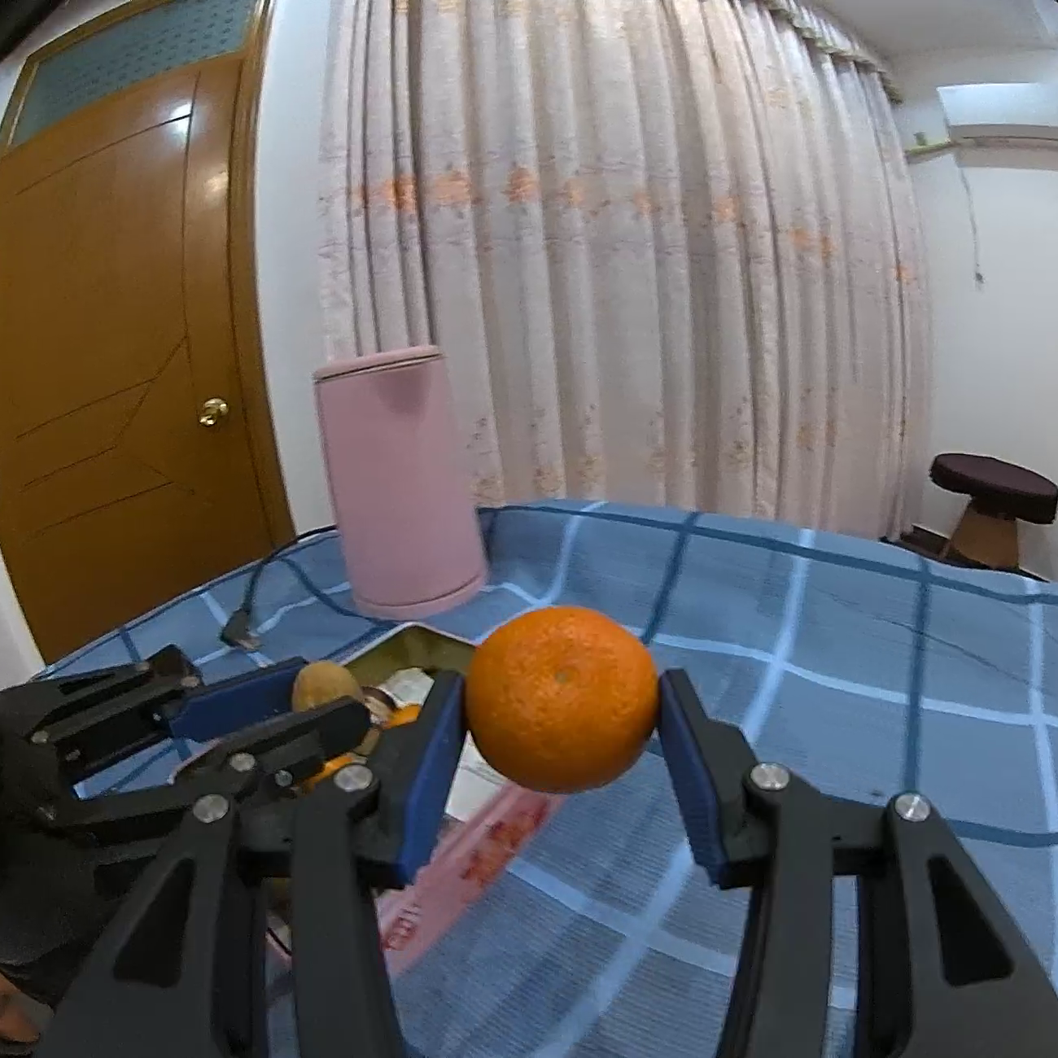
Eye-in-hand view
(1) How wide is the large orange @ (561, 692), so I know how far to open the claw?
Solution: 0.043 meters.
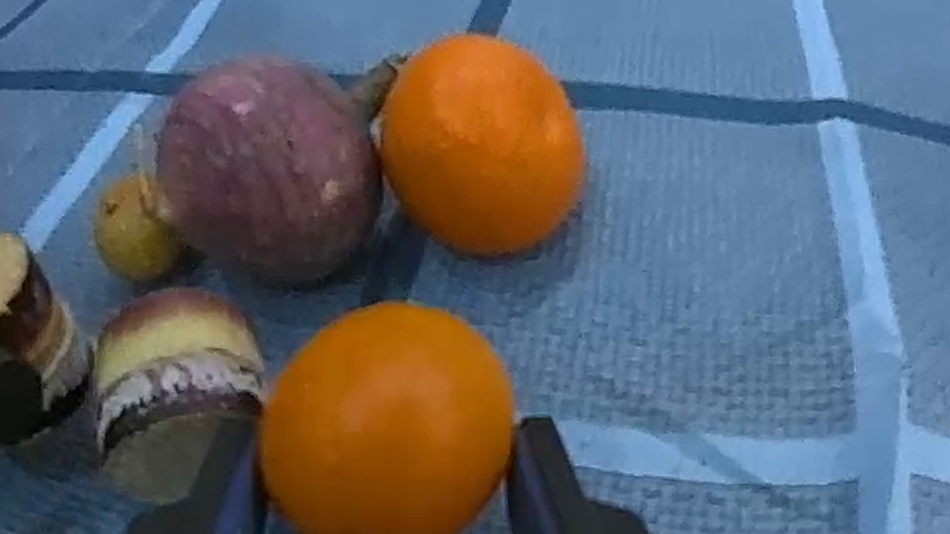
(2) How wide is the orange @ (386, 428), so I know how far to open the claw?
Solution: 0.037 meters.
